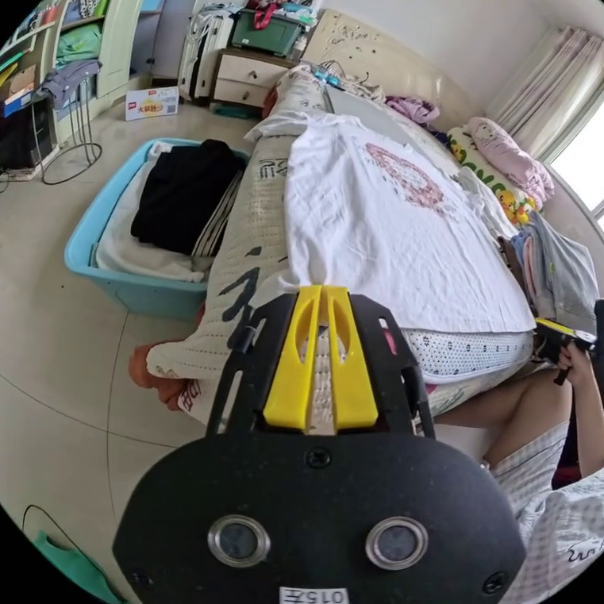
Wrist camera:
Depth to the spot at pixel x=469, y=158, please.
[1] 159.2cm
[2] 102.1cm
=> [2]
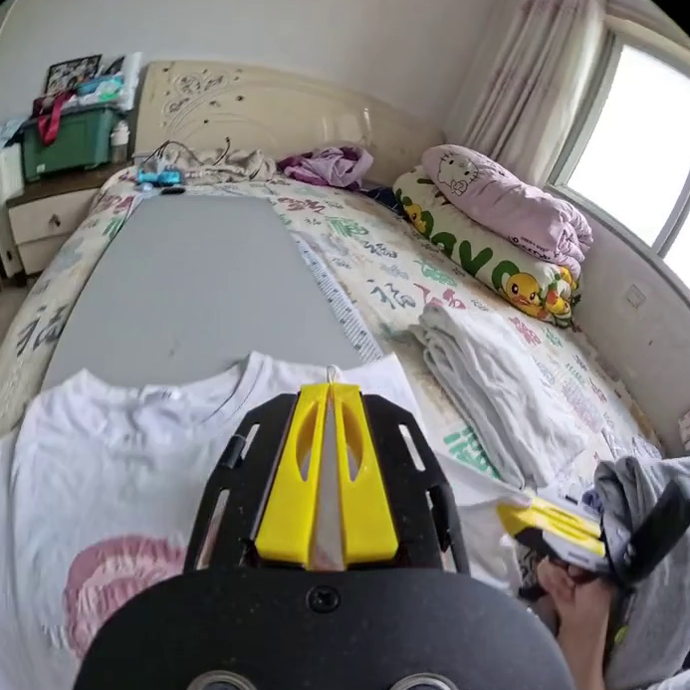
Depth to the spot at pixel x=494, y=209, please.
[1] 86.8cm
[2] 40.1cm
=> [1]
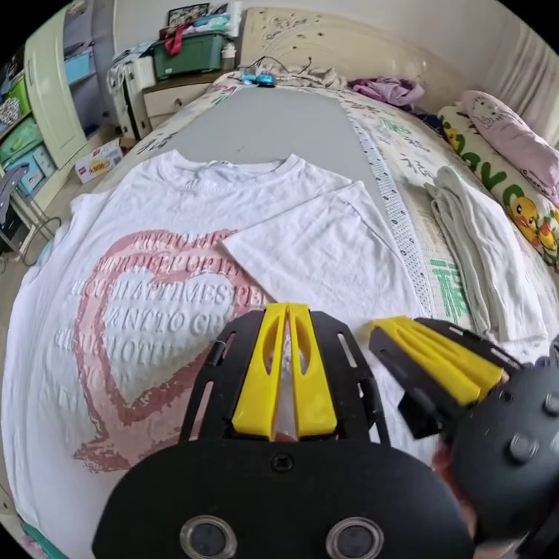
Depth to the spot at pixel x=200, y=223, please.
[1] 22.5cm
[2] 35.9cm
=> [1]
